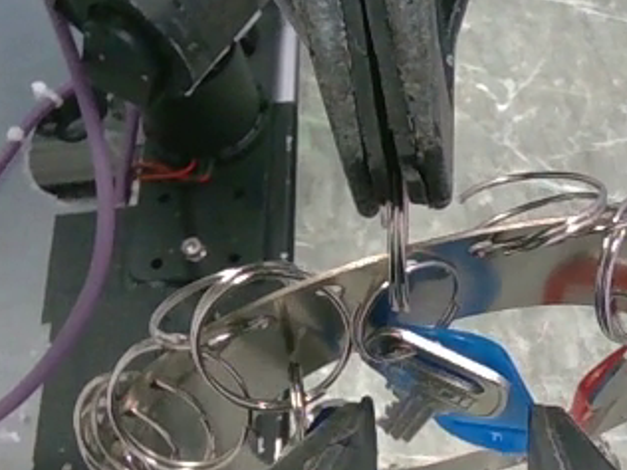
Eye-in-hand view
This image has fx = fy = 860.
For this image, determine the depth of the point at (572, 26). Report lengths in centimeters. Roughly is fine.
52 centimeters
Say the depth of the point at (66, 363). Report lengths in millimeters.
455 millimeters
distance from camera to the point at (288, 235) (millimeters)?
474 millimeters
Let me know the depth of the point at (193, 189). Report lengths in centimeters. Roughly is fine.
49 centimeters
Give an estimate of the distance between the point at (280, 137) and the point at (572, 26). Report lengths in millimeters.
189 millimeters
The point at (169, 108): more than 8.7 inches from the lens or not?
yes
